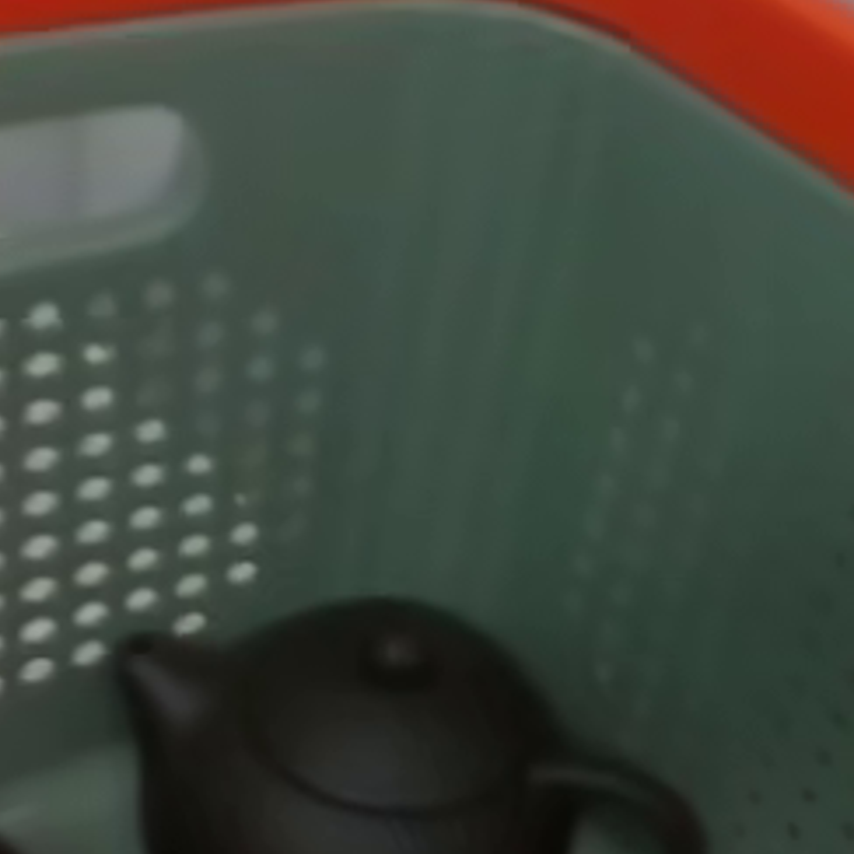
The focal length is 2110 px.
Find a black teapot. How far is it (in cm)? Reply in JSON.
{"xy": [362, 792], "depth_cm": 37.3}
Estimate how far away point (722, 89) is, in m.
0.349
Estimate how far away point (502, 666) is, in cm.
40.7
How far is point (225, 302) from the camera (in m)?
0.370
